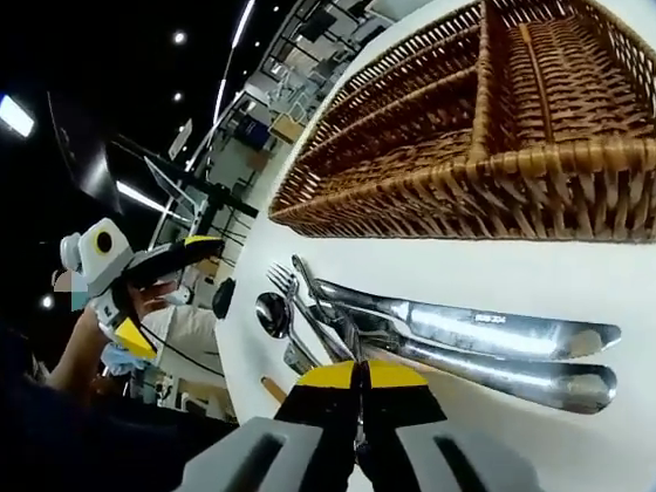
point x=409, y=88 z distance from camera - 21.3 centimetres
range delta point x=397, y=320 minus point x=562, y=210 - 7.5 centimetres
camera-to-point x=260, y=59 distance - 479.8 centimetres
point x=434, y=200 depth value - 10.0 centimetres
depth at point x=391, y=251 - 16.5 centimetres
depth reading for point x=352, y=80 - 31.8 centimetres
